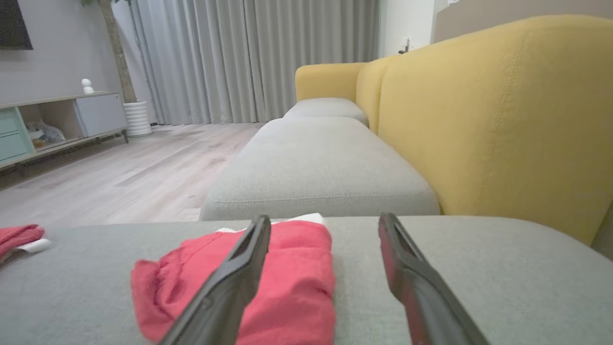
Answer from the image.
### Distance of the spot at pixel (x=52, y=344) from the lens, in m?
0.207m

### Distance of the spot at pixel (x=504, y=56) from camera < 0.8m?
Yes

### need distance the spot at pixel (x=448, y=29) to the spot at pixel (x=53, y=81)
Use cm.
305.2cm

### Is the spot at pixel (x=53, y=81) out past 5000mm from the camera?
No

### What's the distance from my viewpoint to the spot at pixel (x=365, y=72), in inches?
83.8in

